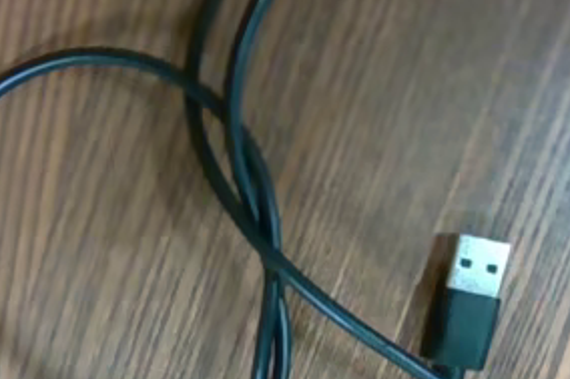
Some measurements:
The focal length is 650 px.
Let's figure out how wide the USB plug at column 466, row 303 is. I need it in cm. Leave out the unit.
1.4
What depth would a depth sensor at the camera report for the USB plug at column 466, row 303, in cm? Leave out the unit.
14.5
What would the USB plug at column 466, row 303 measure tip to tip, in cm? Leave out the unit.
2.9
